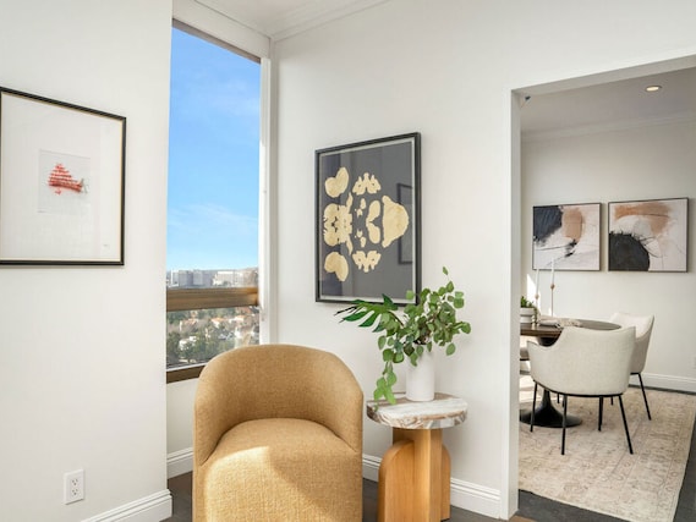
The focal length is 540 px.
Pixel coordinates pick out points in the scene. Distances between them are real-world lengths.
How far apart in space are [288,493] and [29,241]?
4.76 feet

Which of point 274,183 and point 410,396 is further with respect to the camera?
point 274,183

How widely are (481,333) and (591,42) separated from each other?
143 cm

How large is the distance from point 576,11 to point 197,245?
2371mm

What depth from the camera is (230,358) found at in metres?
2.57

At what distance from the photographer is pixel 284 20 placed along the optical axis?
344 centimetres

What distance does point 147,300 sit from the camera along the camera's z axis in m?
2.64

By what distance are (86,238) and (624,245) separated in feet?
16.2

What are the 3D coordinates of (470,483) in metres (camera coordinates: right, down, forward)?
(0.62, 1.12, 2.71)

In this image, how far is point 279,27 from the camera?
3521 millimetres

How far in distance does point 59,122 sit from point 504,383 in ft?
7.61

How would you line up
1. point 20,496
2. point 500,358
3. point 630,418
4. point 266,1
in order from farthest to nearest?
point 630,418 > point 266,1 > point 500,358 > point 20,496

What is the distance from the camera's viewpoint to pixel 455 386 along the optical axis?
2.78 meters

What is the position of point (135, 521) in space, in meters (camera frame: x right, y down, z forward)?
(-0.98, 1.20, 2.52)

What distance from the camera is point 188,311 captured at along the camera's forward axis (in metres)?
3.24

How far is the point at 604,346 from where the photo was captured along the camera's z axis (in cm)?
331

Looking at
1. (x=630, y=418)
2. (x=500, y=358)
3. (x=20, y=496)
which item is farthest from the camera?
(x=630, y=418)

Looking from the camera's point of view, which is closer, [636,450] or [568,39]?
[568,39]

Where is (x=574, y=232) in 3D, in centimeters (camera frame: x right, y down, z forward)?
(242, -30, 570)

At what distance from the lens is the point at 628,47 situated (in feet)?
7.45

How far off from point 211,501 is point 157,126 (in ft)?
5.74

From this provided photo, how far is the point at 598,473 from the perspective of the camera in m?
3.12

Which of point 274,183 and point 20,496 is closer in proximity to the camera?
point 20,496
